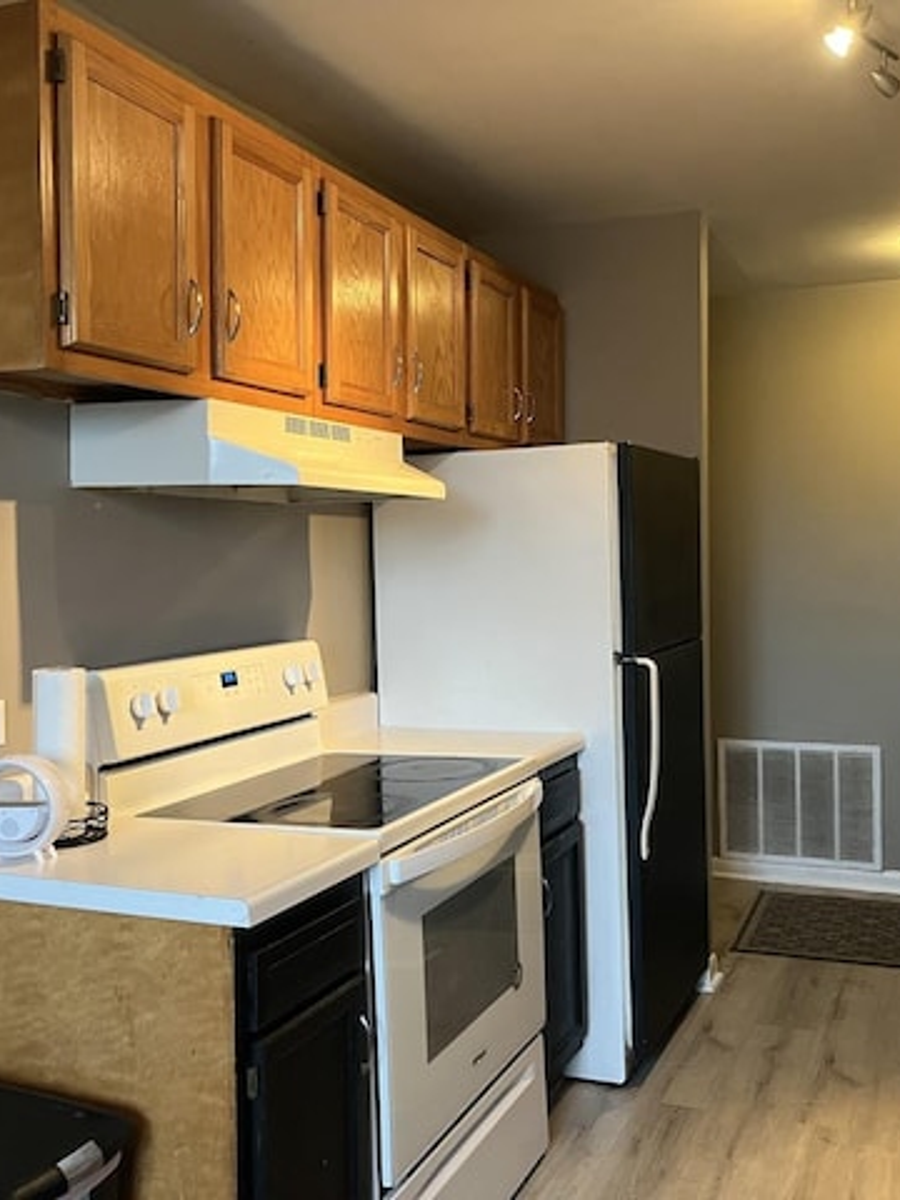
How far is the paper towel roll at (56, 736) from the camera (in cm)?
207.8
